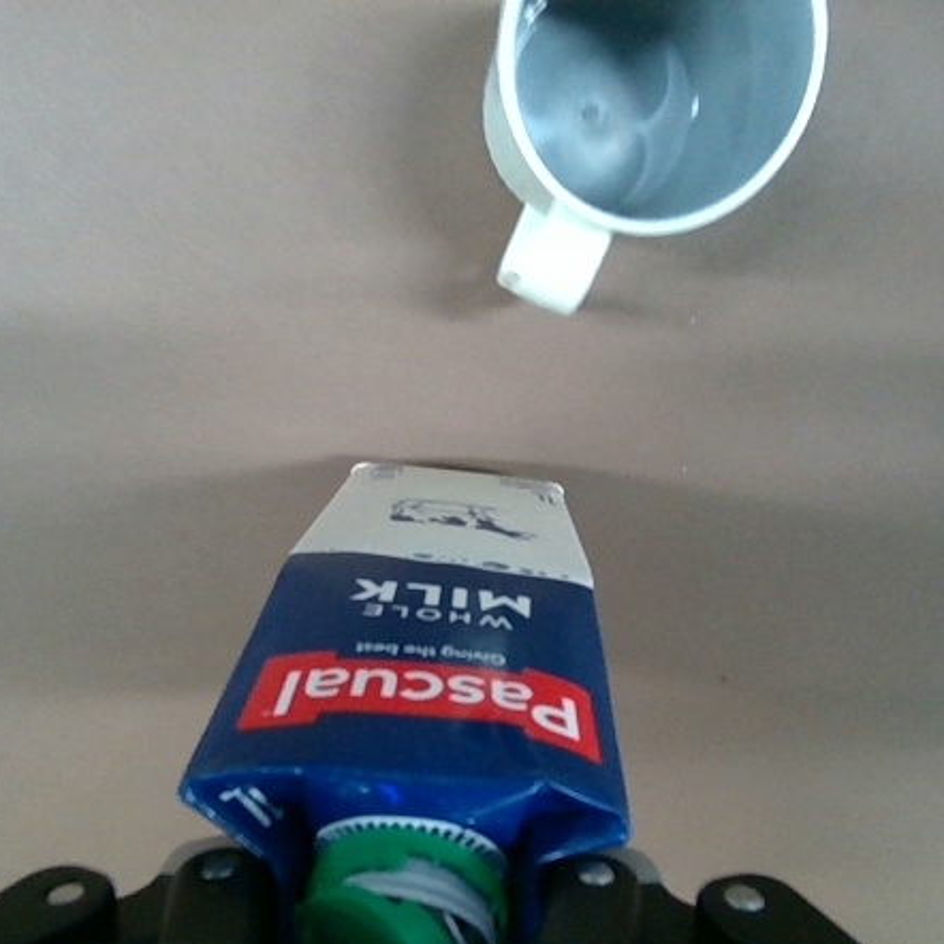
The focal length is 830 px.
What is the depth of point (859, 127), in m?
0.295
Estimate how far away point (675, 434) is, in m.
0.327
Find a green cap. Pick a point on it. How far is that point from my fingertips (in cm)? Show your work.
Where the fingertips would meet: pixel (420, 834), depth ~ 16.4 cm
Green cap: pixel (402, 917), depth ~ 10.5 cm
Forward = object depth - fingertip depth = 10.5 - 16.4 = -5.9 cm
Right of the fingertips ~ 0.1 cm
Down from the fingertips ~ -1.2 cm
Distance = sqrt(forward**2 + right**2 + down**2) = sqrt((-5.9)**2 + 0.1**2 + (-1.2)**2) = 6.0 cm
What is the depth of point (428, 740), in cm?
11.8
